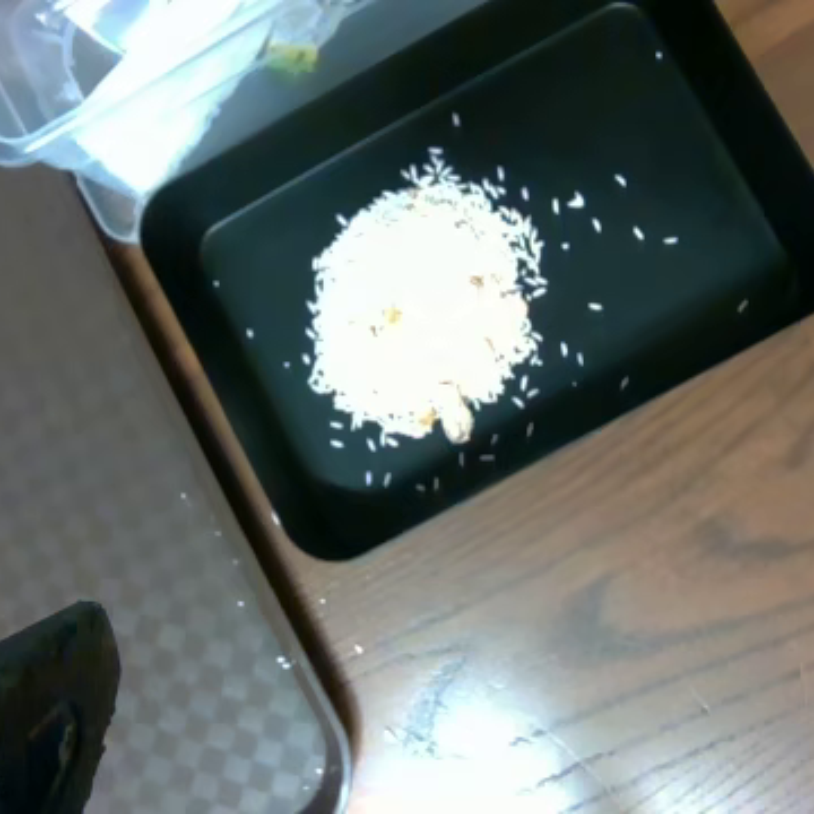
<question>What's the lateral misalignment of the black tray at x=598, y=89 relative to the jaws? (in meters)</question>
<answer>right by 0.060 m</answer>
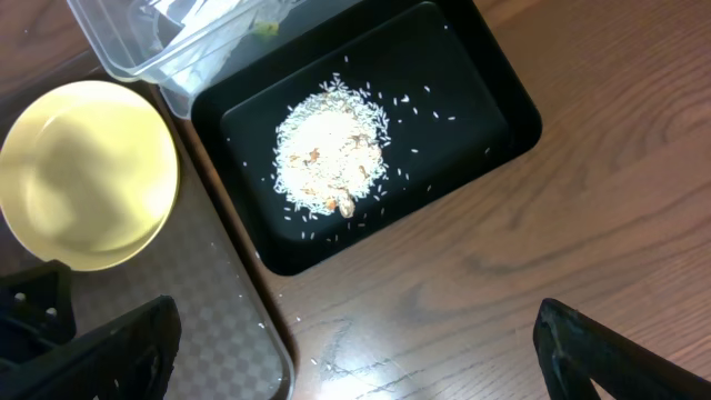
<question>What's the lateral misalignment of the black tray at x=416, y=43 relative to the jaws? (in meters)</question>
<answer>right by 0.060 m</answer>
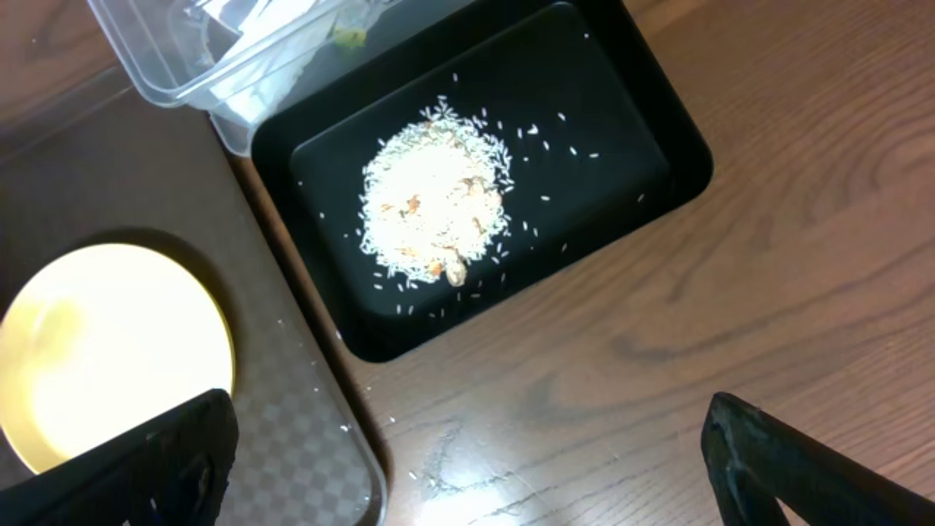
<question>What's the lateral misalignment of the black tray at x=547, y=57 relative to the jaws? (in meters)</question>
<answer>right by 0.060 m</answer>
